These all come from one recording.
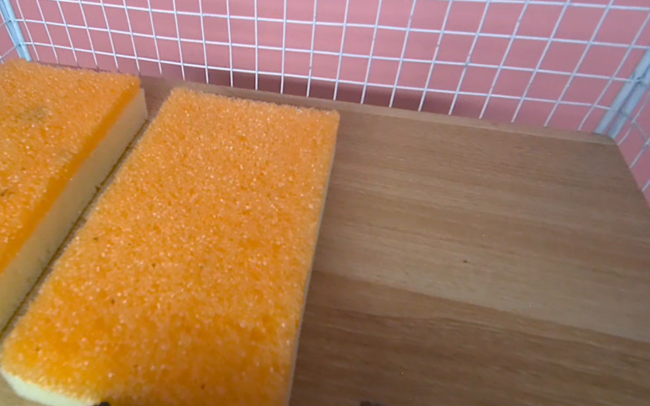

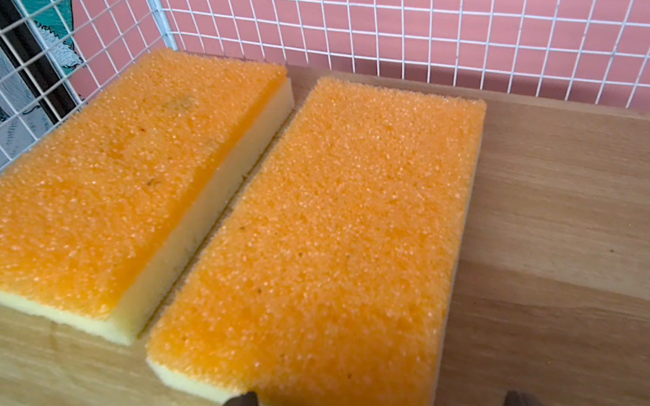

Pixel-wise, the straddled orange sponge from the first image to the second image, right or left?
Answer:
right
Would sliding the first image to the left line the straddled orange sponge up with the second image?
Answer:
no
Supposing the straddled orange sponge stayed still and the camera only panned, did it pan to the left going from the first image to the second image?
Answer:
yes
